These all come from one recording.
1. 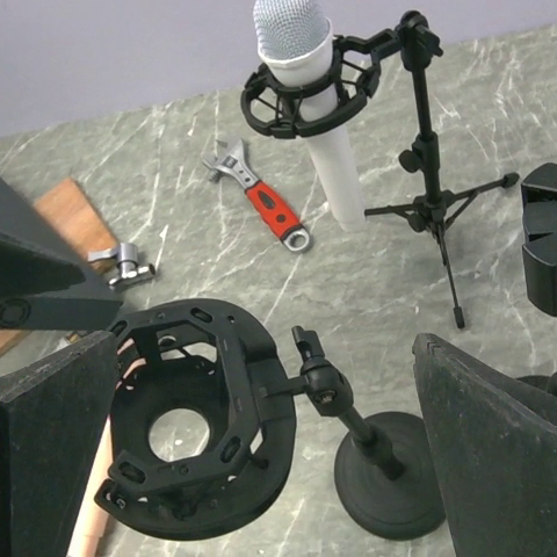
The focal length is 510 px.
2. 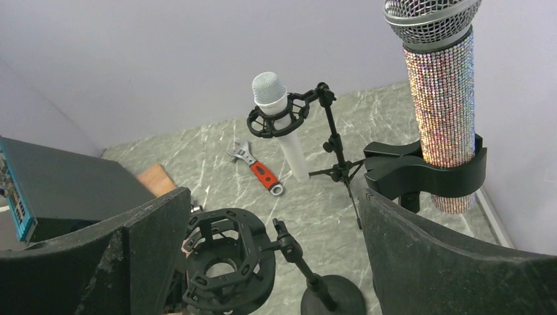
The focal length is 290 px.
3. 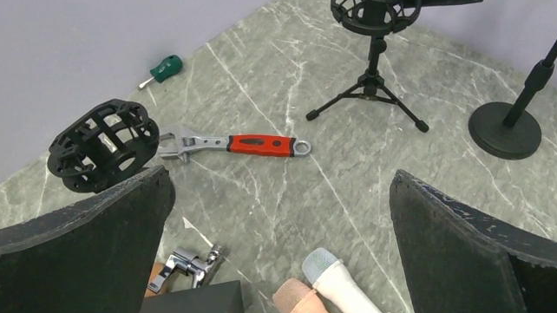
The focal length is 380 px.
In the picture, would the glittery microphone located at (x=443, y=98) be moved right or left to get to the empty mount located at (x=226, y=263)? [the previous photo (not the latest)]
left

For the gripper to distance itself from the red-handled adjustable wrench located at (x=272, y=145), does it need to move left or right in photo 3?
right

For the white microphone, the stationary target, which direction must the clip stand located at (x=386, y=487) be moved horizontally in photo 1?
left

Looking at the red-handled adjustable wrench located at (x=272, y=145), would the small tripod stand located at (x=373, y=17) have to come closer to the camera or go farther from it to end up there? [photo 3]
farther

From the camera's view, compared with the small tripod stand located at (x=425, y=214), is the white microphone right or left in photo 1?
left

